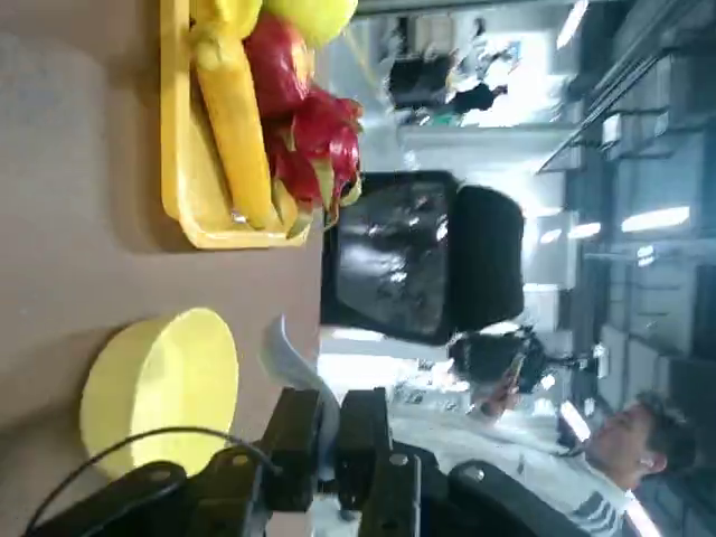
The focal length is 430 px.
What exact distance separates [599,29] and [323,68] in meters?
6.791

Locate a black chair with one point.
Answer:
[431,263]

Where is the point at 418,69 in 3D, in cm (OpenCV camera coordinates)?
(67.0, -236.8, 501.7)

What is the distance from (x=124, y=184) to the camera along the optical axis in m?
0.280

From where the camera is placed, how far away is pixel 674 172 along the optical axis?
522.0cm

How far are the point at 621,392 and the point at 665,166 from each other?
3108mm

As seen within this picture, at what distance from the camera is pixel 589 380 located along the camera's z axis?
621.2cm

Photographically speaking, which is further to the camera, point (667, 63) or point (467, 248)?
point (667, 63)

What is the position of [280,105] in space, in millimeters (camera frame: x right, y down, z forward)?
(-71, -147, 378)

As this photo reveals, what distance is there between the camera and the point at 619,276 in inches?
243.01

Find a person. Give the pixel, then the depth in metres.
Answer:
(603,446), 1.169 metres

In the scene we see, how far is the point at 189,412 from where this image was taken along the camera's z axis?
32.1 cm

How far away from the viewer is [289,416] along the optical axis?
0.424ft

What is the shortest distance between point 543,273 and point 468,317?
5789mm

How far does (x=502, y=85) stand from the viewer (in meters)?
5.584

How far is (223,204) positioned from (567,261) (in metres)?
6.737

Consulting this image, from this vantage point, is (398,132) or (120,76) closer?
(120,76)

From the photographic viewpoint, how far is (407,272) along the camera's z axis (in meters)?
1.241

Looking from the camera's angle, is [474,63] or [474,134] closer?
[474,63]
